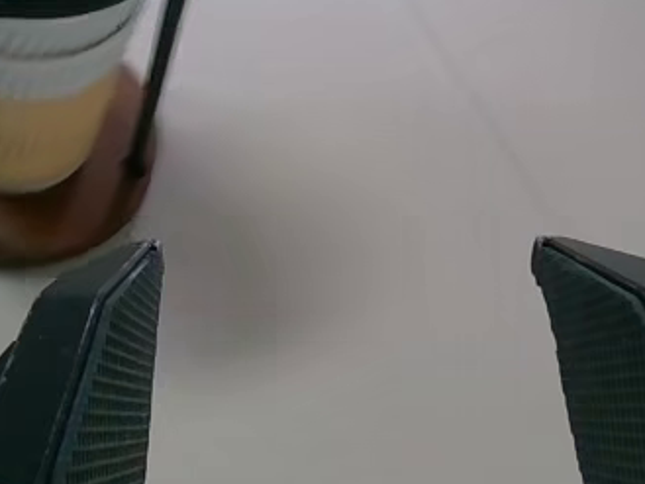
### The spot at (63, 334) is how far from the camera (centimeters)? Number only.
7.3

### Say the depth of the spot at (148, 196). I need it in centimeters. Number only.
28.9

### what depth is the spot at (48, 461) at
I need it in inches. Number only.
2.4

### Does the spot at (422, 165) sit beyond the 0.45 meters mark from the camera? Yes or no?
No.

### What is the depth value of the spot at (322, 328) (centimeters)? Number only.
28.7

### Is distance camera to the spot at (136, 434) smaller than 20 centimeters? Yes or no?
Yes.

